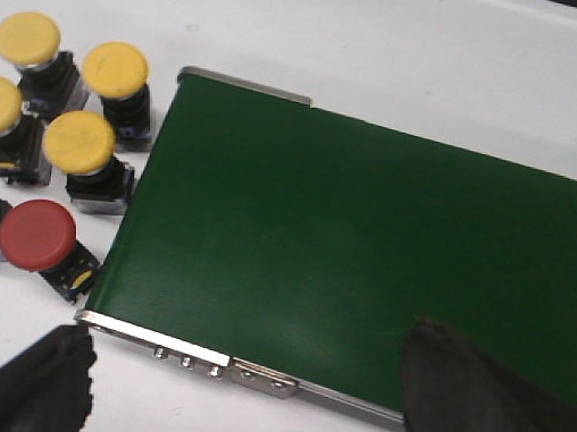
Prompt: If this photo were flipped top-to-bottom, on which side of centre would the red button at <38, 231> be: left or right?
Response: left

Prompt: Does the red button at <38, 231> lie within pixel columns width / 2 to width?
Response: no

